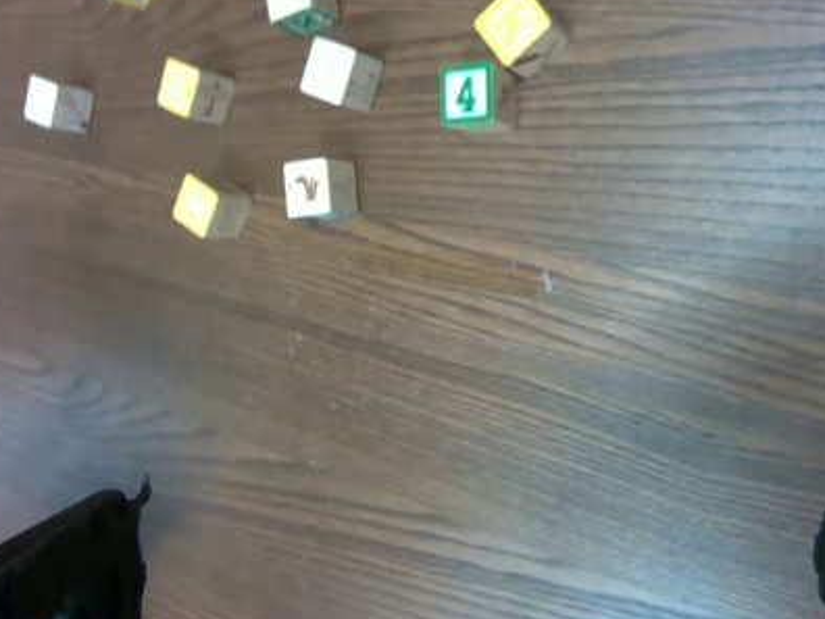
Suppose a gust pushed the wooden cube located at [342, 76] rightward in the camera's view. Would that bring it nearer to the yellow cube located at [213, 205] side to side?
no

If this photo were cut into a left photo and a right photo, which one, left or right, would the yellow cube located at [213, 205] mostly fit into?
left

Which of the wooden cube located at [342, 76] or the yellow cube located at [213, 205] would a wiper moving upward from the image's bottom border reach sooner?
the yellow cube

